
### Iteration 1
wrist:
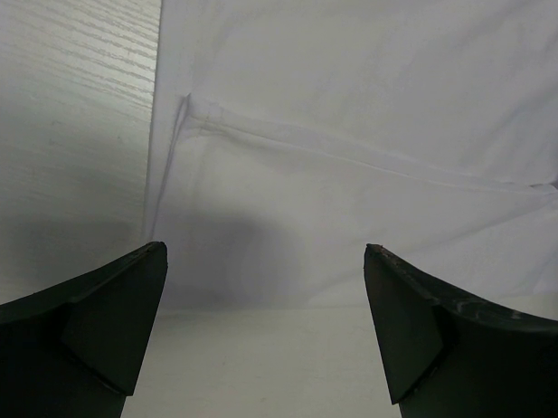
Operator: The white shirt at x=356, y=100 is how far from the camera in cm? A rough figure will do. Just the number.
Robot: 23
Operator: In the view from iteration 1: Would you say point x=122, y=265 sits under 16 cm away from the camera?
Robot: yes

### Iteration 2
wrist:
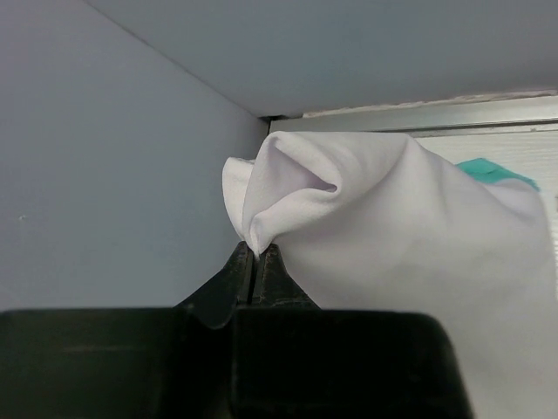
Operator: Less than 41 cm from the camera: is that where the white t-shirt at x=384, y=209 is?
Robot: yes
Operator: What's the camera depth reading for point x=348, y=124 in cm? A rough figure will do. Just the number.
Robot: 37
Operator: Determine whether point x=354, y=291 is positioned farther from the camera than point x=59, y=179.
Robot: no
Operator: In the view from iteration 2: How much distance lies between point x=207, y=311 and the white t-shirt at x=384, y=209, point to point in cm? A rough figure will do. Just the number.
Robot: 14
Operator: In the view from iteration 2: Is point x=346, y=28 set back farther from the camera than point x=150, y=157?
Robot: no
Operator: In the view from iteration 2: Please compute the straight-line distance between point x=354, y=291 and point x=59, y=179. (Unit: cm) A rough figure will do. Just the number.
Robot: 23
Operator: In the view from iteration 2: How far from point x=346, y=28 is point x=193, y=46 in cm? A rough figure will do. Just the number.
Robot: 13
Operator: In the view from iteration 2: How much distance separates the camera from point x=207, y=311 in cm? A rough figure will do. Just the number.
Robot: 8
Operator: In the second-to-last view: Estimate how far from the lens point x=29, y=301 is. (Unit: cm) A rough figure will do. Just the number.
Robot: 8
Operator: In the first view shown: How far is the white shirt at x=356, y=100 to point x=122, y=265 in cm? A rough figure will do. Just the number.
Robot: 18
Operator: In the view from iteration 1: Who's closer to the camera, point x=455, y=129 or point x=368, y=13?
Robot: point x=368, y=13
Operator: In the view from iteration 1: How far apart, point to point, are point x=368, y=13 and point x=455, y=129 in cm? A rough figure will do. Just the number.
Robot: 11
